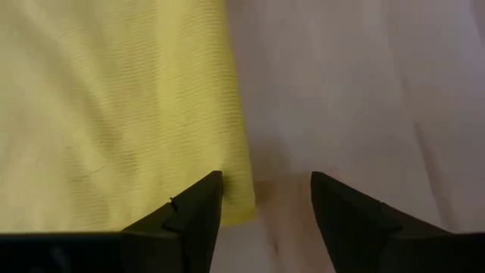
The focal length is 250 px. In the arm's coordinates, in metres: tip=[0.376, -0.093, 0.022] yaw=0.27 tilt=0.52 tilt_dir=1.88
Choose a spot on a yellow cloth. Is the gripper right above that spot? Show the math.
Yellow cloth: at (122, 126)
Where the gripper would land: (265, 181)
Error right in the picture ≈ -0.072 m
Error up in the picture ≈ 0.027 m
Picture right, in the arm's axes = (cos(yaw), sin(yaw)) = (cos(0.27), sin(0.27)) = (0.964, 0.267)
Picture up, in the arm's axes = (-sin(yaw), cos(yaw)) = (-0.267, 0.964)
Move = error right * picture right + error up * picture up = -0.072 * (0.964, 0.267) + 0.027 * (-0.267, 0.964) = (-0.077, 0.007) m
Goal = tip + move = (0.376, -0.093) + (-0.077, 0.007) = (0.299, -0.086) m
Length of the move = sqrt((-0.077)^2 + 0.007^2) = 0.077 m
Lined up (within 0.02 m)? 0.077 >= 0.02, so no
